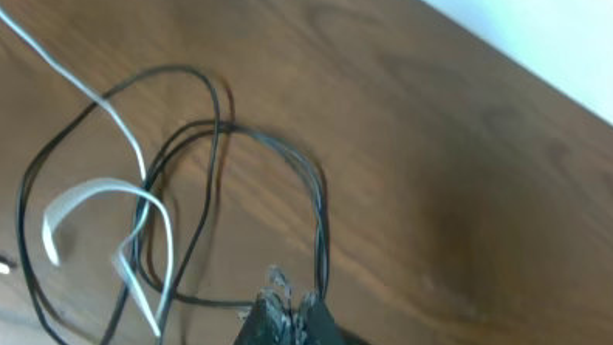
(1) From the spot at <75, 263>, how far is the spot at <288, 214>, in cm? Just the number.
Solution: 20.7
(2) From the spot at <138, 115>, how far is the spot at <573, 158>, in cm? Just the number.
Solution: 50.1
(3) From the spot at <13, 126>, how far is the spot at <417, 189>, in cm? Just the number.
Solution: 41.6
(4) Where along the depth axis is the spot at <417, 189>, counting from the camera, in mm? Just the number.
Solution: 551
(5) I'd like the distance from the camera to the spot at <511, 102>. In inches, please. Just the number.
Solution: 24.1
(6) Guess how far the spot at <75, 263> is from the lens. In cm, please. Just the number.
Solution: 45.0
